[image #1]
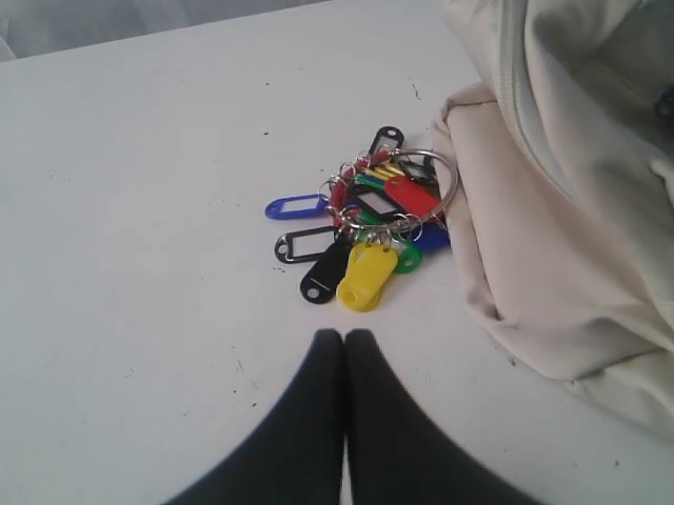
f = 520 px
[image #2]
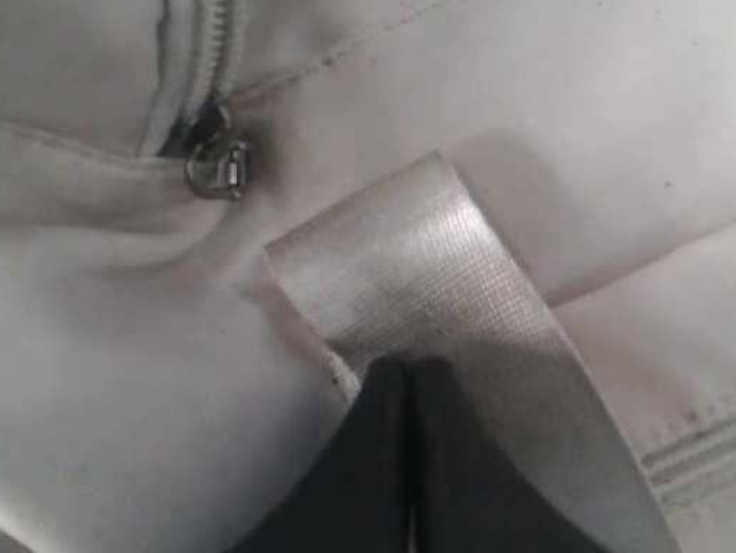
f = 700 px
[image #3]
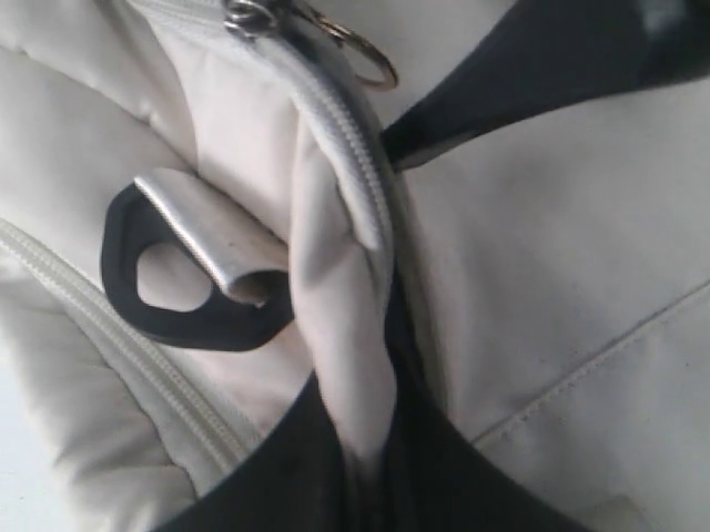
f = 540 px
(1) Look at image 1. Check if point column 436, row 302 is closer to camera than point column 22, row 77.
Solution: Yes.
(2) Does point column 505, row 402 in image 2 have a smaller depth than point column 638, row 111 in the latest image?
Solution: Yes.
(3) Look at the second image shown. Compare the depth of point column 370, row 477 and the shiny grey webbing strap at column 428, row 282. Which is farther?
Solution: The shiny grey webbing strap at column 428, row 282.
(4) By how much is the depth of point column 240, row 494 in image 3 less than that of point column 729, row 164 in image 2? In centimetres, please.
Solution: 6.5 centimetres.
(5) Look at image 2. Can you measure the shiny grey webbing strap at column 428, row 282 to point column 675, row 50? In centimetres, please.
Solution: Around 6.7 centimetres.
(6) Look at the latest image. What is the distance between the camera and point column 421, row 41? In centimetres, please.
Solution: Around 20.6 centimetres.
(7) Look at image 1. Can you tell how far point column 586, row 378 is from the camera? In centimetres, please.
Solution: Around 22.1 centimetres.
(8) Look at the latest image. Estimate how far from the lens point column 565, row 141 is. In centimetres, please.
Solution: Around 19.5 centimetres.
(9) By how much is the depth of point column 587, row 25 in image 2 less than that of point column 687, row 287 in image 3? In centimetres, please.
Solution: 6.7 centimetres.
